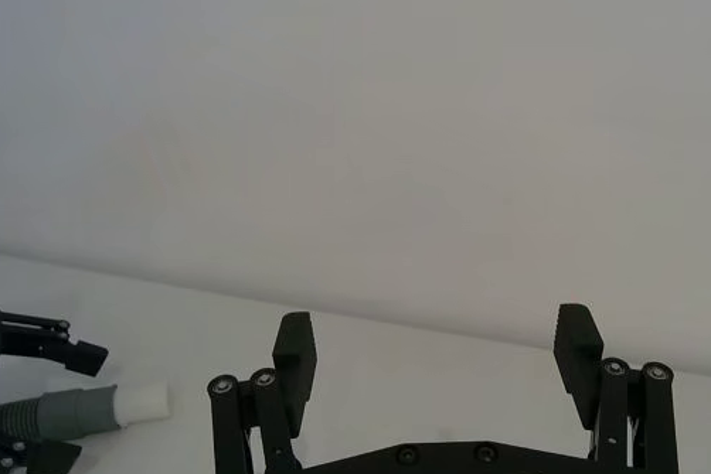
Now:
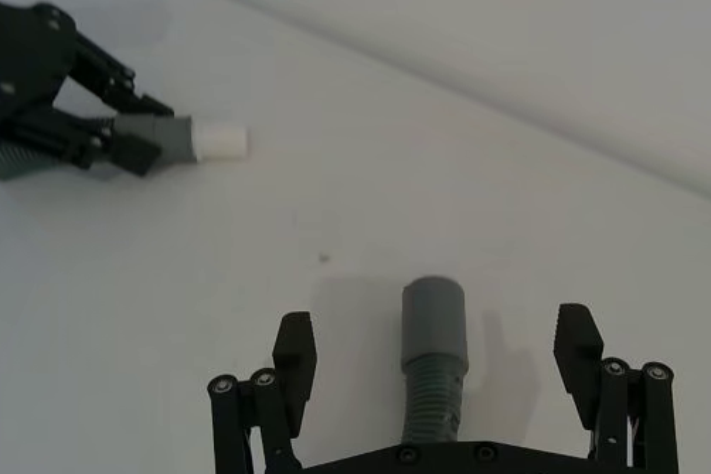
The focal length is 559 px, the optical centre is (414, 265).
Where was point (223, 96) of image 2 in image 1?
[139, 360]
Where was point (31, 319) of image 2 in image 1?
out of view
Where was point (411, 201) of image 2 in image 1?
[340, 422]
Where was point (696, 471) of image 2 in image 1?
out of view
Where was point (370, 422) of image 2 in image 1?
out of view
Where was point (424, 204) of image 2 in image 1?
[353, 421]
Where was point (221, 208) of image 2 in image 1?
out of view
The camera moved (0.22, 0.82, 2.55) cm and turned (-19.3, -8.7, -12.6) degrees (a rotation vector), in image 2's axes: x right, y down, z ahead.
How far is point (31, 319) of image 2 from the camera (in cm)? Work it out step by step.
Match in image 1: out of view, so can't triangulate
Depth ≈ 22.5 cm
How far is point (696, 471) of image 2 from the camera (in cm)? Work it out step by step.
Match in image 1: out of view, so can't triangulate
Depth ≈ 20.8 cm
